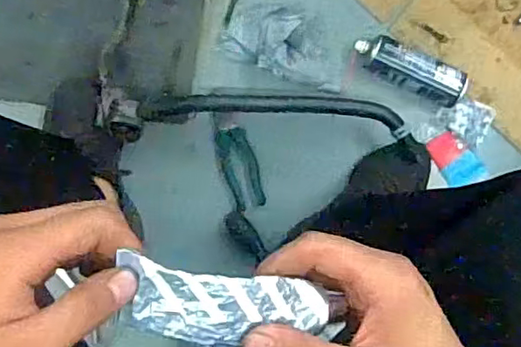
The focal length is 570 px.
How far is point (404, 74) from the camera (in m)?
0.901
